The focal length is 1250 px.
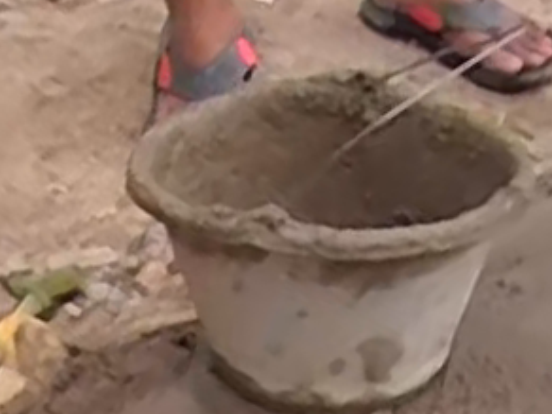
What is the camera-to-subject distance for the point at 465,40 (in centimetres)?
134.1

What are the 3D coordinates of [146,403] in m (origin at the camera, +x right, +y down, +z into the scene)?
(-0.088, 0.133, 0.851)

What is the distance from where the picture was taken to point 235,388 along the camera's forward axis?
0.842 m

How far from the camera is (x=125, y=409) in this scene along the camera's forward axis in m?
0.846

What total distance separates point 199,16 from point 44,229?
0.278 m

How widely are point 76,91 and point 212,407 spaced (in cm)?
52.9

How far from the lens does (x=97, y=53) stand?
1336mm

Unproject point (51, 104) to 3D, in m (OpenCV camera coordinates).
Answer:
(-0.225, -0.103, 1.247)

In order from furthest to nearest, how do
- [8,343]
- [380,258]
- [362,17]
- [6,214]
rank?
[362,17], [6,214], [8,343], [380,258]

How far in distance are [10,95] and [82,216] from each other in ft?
0.589

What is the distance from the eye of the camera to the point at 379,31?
1.444m

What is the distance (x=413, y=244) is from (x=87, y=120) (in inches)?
23.67

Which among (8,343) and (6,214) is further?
(6,214)

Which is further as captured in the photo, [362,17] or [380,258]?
[362,17]

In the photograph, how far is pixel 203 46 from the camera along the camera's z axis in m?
1.246

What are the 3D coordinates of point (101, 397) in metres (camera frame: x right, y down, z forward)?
(-0.120, 0.131, 0.860)

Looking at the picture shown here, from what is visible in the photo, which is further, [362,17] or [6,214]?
[362,17]

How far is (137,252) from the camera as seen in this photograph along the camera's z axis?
105.5cm

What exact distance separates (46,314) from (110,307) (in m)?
0.053

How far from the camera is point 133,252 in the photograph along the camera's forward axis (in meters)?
1.057

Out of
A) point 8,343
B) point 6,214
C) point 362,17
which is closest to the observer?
point 8,343

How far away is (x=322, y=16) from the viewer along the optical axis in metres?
1.467

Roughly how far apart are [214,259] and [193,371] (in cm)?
12.8
